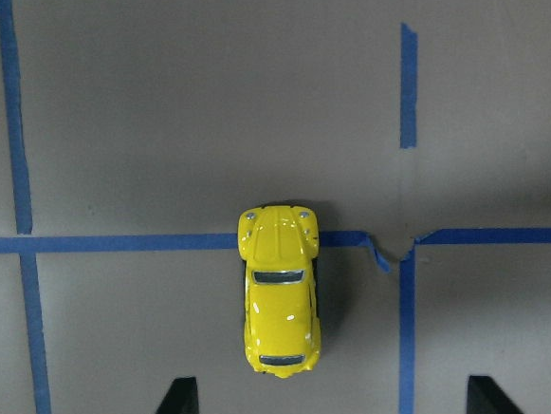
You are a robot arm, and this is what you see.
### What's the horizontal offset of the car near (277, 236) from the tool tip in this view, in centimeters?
left: 2.6 cm

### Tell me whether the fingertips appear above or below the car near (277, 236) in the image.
below

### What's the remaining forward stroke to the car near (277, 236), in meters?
around 0.098 m

